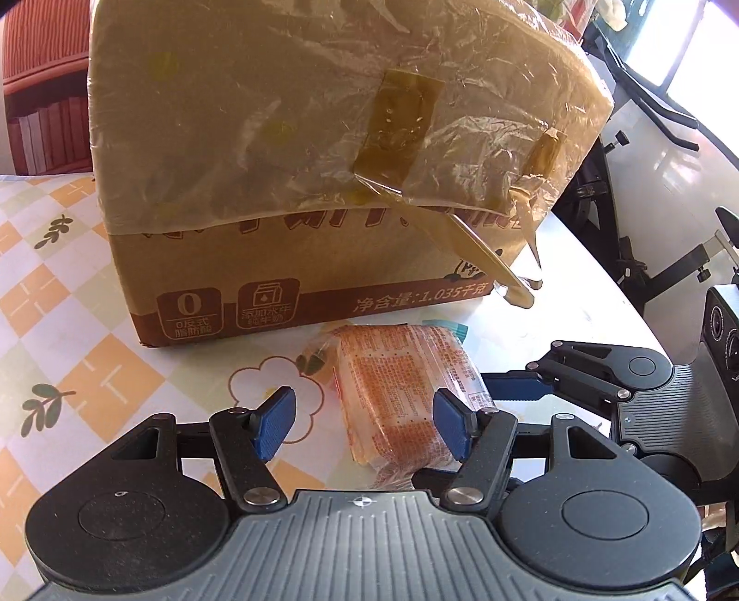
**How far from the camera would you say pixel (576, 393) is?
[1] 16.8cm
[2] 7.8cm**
[1]

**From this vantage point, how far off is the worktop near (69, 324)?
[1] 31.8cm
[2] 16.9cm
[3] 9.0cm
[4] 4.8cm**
[2]

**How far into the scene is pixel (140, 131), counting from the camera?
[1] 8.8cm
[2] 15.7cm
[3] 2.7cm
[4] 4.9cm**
[1]

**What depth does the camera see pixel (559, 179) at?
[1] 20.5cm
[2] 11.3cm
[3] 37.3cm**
[1]

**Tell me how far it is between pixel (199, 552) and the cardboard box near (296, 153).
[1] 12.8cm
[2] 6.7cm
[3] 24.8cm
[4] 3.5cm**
[1]

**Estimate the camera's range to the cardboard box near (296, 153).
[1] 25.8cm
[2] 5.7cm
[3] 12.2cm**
[3]

